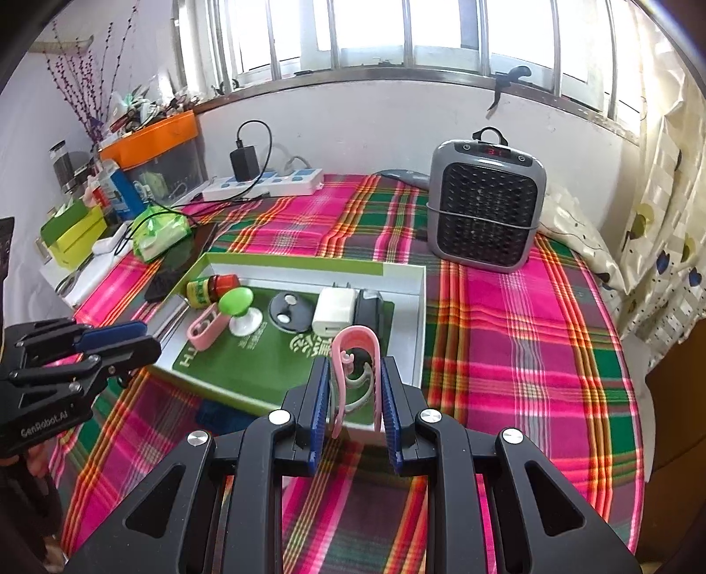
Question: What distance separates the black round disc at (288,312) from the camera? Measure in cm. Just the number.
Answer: 22.1

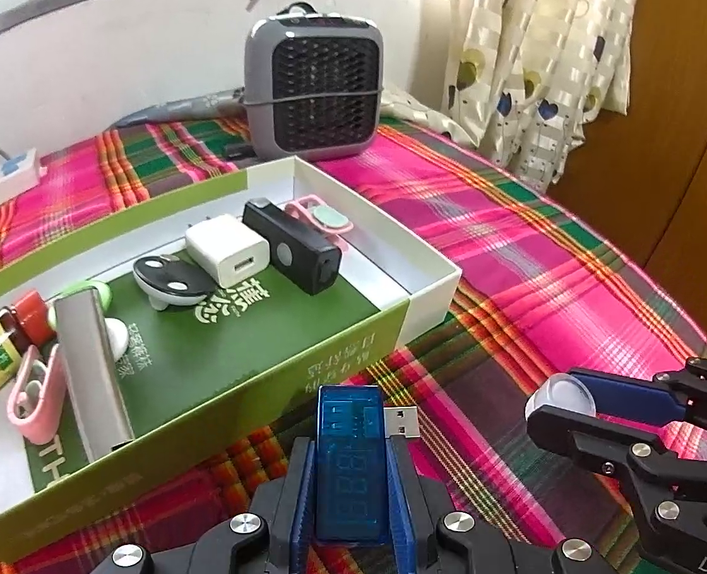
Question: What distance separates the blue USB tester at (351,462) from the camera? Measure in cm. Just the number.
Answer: 10.7

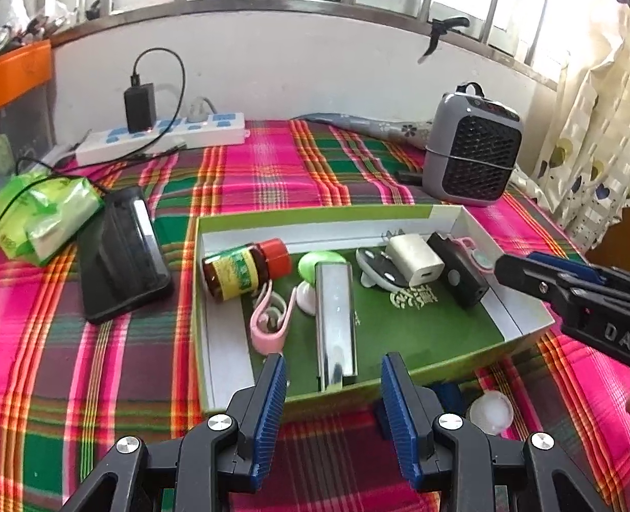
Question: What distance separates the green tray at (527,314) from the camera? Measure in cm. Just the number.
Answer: 20.6

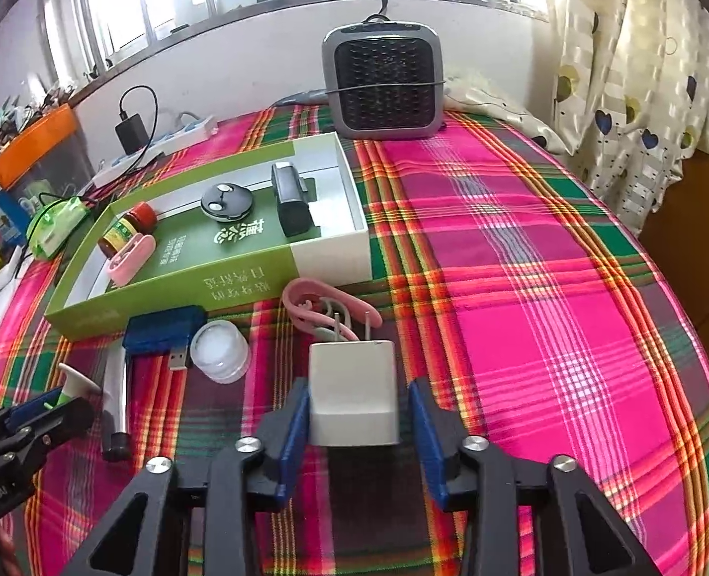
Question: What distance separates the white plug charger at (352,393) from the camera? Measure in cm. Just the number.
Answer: 10.3

